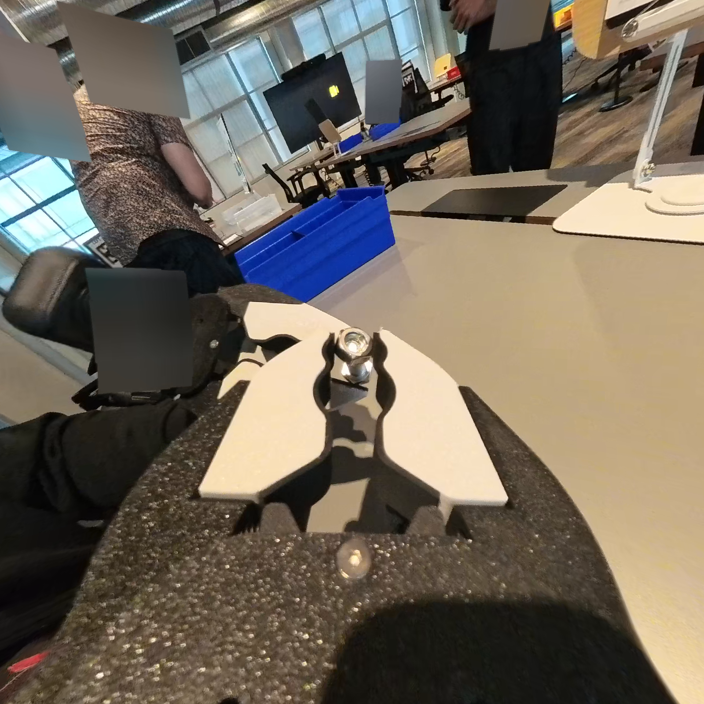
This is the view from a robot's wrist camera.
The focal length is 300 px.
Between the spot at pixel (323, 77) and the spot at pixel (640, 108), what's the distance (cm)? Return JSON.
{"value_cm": 448.4}
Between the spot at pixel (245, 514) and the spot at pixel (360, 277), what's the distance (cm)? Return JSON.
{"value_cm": 49.8}
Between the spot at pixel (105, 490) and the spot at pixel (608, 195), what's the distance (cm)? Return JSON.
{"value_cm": 69.7}
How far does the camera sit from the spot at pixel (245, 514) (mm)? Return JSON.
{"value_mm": 60}
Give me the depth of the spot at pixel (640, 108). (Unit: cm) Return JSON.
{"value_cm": 259.4}
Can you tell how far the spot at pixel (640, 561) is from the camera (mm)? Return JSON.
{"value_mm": 146}
